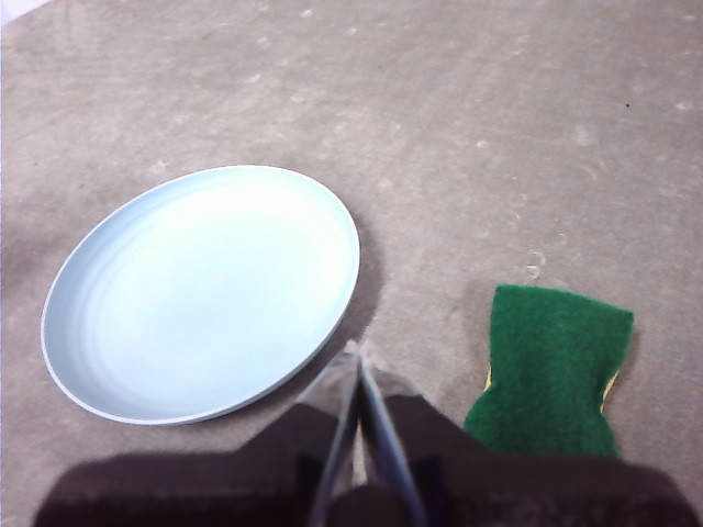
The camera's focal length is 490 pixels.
1. Depth to the point at column 122, row 440, please. (Unit: millimeters)
273 mm from the camera.
2. I'd like the distance from the camera to the point at column 285, row 148. (Unit: millimeters)
Depth: 423 mm.
3. How far off is the point at column 268, row 73 from whoever took this picture (millimeters)?
508 mm.
4. Determine whether the point at column 666, row 313 is positioned at a distance of less than 120 mm from the camera.
No
5. Is the point at column 152, row 423 nearer to the camera than the point at column 477, row 77, or the other way round?
The point at column 152, row 423 is nearer.
6. Based on this photo, what's the distance between the point at column 152, row 423 and the point at column 666, row 313 (millimeters)?
Looks like 280 mm.
7. Measure how far the point at column 477, row 77 and the point at column 225, row 384 are from each other. (Unit: millimeters)
Best guess: 344 mm.
8. i need the depth for the point at column 225, row 384
(Unit: millimeters)
I'd say 280 mm.
